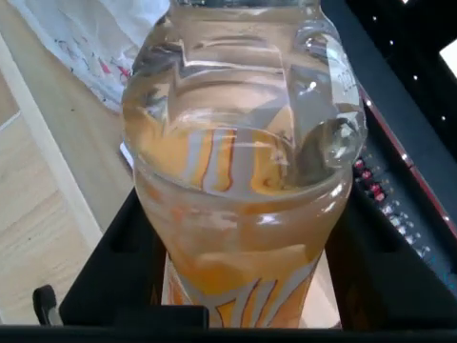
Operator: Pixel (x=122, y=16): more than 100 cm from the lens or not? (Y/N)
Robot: N
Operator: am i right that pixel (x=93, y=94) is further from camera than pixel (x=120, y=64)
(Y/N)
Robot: N
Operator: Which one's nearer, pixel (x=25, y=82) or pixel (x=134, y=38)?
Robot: I'd say pixel (x=25, y=82).
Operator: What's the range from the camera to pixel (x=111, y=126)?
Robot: Maybe 41.3 cm.
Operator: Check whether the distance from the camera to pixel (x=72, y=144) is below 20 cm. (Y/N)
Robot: N
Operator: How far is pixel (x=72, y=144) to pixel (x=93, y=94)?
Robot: About 12.1 cm.
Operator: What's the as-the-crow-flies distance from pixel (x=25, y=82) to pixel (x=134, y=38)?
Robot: That's roughly 37.4 cm.
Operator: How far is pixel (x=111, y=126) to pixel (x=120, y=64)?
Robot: Roughly 23.5 cm in a straight line.
